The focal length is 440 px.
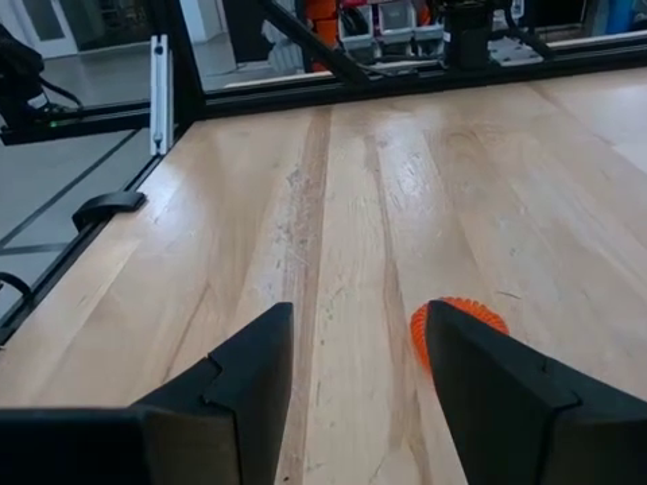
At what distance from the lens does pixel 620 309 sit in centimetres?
21.2

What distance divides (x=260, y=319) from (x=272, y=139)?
1.338 feet

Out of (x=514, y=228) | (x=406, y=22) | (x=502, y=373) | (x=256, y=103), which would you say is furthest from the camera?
(x=406, y=22)

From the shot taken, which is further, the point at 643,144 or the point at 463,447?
the point at 643,144

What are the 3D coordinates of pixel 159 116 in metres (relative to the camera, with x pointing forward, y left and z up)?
(0.494, 0.187, 0.144)

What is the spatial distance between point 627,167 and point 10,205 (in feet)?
8.944

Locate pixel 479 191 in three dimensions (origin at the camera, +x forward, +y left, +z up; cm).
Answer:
(32.3, -11.4, 3.7)

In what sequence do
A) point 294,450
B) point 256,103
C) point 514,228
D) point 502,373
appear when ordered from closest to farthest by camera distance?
point 502,373
point 294,450
point 514,228
point 256,103

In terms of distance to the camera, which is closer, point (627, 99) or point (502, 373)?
point (502, 373)

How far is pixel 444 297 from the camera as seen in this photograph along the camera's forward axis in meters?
0.235

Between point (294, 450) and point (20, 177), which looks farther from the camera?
point (20, 177)

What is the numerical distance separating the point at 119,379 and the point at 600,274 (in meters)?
0.255

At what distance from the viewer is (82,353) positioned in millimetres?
233

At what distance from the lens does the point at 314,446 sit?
0.172 metres

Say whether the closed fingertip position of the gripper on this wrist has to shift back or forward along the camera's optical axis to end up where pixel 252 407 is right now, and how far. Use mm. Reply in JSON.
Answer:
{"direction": "back", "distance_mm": 44}

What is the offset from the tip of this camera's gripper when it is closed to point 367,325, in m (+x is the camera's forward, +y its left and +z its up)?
(0.116, -0.014, -0.023)

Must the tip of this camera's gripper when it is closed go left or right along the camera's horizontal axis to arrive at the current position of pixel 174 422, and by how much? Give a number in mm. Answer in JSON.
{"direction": "left", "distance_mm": 22}

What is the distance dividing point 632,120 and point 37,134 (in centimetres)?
69.9

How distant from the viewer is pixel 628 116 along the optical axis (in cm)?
40.5

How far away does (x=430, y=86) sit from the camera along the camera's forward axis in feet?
1.768

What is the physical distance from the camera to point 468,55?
528 mm

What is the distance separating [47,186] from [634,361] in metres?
2.840

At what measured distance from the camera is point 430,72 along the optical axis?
54.6 cm

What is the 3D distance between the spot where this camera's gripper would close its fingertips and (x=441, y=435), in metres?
0.091

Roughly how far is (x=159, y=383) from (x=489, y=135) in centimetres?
35.1

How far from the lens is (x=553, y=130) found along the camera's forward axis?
0.401 metres

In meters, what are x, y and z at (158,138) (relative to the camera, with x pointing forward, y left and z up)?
(0.484, 0.185, 0.116)
